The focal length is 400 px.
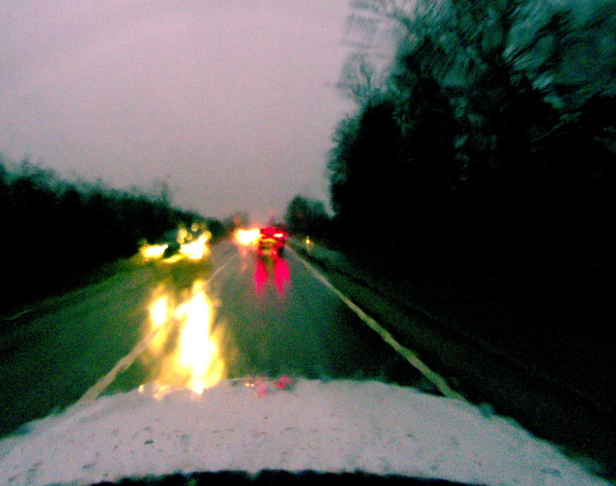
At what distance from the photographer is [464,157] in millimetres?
19890

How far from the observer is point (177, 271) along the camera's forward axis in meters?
15.1

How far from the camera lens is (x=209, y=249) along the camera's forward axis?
1571 centimetres

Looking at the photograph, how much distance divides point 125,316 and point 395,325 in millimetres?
4705

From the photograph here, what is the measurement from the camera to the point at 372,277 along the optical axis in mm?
13565

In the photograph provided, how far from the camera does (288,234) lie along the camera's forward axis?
21.8 metres

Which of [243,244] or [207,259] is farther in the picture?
[243,244]

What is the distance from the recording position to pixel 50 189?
1671 cm

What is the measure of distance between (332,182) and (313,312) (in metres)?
26.4

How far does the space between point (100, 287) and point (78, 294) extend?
1.68 meters

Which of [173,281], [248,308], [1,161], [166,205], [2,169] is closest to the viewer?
[248,308]

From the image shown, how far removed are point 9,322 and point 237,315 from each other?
4.54m

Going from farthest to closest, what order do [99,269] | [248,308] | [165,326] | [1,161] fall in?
[1,161]
[99,269]
[248,308]
[165,326]

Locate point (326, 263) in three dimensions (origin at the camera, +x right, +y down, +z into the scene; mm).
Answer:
(774, 908, 18869)

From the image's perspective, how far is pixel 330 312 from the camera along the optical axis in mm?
7309

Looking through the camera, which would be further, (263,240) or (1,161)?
(1,161)

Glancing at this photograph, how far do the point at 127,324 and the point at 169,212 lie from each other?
3168cm

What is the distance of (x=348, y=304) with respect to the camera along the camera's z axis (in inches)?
320

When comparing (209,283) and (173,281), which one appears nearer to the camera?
(209,283)

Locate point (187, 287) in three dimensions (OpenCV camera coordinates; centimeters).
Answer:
(-471, 169, 1521)

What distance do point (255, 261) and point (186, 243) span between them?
6.63 m

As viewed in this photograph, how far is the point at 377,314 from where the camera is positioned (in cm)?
733

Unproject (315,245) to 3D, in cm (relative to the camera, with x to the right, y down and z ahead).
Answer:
(34, 14, 2287)
